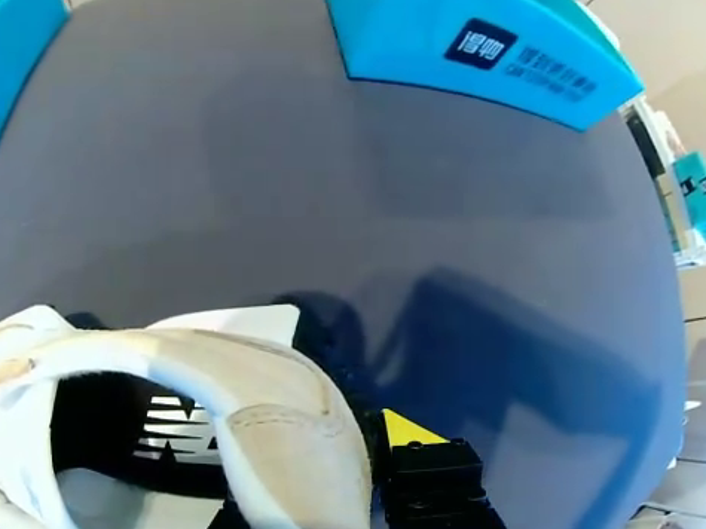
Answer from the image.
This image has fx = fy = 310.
Find the depth of the point at (616, 321). Answer: 27.7 cm.
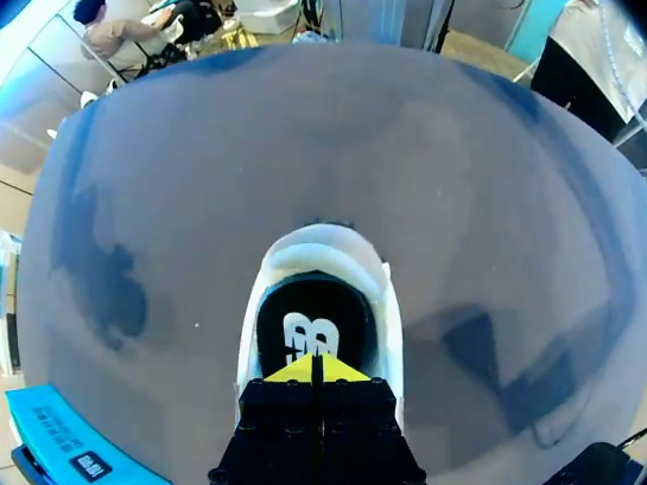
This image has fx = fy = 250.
Find the depth of the point at (229, 415). Answer: 18.6 cm.
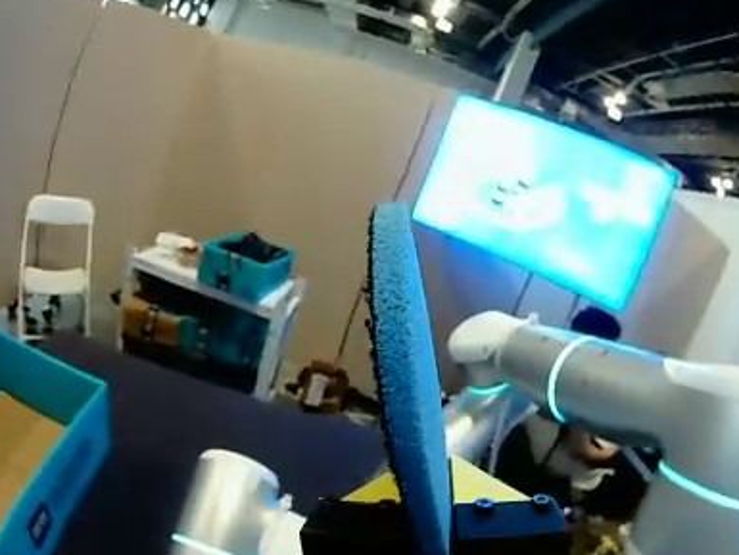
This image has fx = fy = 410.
Find the depth of the point at (452, 158). Answer: 176.2 cm.
